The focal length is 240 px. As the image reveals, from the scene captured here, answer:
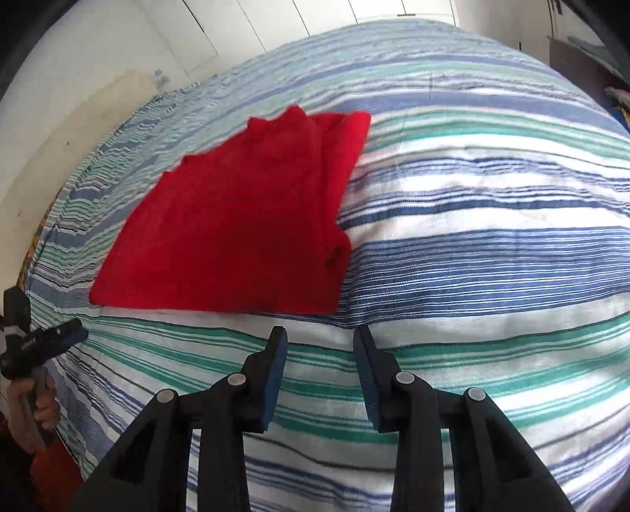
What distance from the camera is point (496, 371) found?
8.5cm

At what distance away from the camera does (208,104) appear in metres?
0.52

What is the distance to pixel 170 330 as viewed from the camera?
0.17m

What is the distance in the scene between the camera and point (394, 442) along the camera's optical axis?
0.297 ft

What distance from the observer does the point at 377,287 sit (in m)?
0.13

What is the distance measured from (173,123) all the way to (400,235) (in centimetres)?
83.3

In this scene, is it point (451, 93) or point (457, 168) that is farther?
point (451, 93)

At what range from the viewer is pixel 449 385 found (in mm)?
93

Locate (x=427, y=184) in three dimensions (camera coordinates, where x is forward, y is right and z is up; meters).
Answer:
(0.145, 0.076, 0.058)

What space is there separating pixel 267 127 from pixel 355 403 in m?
0.28

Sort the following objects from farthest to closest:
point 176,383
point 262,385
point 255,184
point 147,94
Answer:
point 147,94
point 255,184
point 176,383
point 262,385

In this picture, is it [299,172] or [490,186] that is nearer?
[490,186]

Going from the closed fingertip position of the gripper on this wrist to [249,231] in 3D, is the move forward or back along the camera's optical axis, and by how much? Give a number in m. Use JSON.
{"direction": "forward", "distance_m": 0.040}

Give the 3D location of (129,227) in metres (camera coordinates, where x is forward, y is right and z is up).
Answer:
(0.268, -0.264, 0.060)

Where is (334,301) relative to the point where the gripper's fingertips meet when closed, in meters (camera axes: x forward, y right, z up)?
(0.009, 0.010, 0.018)

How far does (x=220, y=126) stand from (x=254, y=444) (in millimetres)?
425

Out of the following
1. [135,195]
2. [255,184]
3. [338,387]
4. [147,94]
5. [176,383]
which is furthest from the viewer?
[147,94]

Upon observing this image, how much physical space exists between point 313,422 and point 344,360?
0.04m

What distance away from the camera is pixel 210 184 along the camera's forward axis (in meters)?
0.21

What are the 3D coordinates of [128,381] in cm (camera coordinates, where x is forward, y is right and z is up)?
(16.6, -18.2, -10.9)

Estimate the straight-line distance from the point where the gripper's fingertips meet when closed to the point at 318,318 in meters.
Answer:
0.01

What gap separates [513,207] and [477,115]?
112 mm

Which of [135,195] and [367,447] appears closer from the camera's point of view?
[367,447]

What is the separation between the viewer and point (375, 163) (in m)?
0.17

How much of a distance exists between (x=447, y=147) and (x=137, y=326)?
0.33m

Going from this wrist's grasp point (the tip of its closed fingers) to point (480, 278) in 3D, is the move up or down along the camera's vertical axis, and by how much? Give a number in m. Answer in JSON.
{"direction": "up", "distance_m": 0.032}

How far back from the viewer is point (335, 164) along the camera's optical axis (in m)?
0.17
